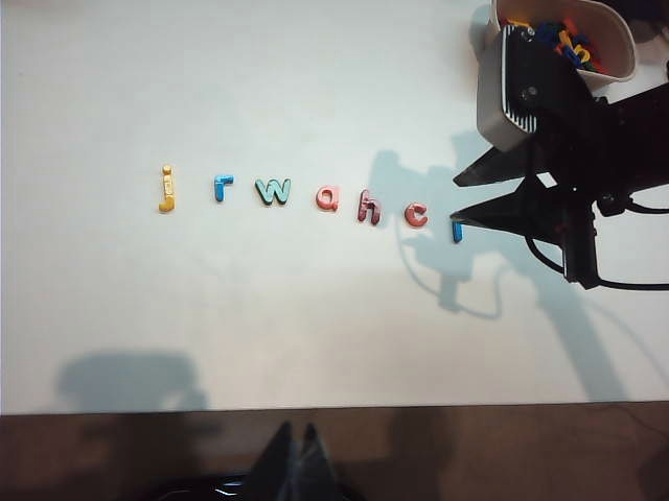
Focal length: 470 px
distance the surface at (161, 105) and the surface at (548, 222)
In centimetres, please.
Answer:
~35.1 cm
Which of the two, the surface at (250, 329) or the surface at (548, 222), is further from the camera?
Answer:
the surface at (250, 329)
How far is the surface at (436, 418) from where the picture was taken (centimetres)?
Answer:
~114.4 cm
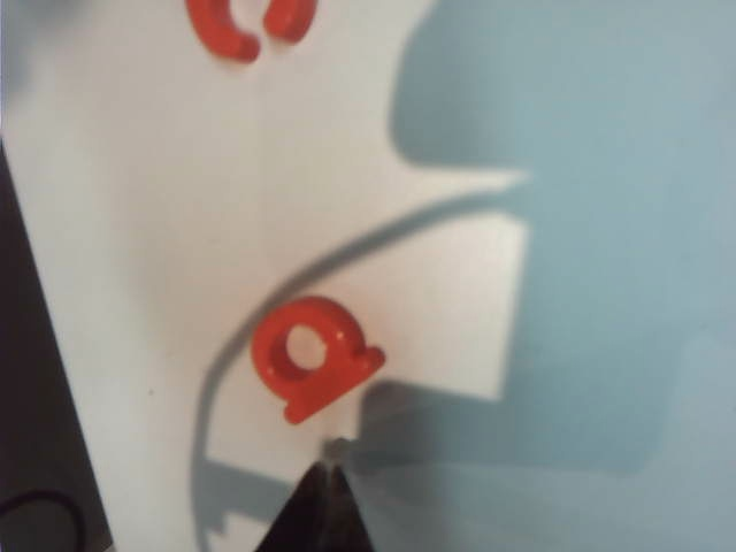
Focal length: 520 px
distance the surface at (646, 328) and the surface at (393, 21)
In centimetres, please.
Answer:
~6.2 cm
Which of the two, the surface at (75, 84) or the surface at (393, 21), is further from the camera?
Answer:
the surface at (75, 84)
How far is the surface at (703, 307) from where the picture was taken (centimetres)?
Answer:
~7.5 cm
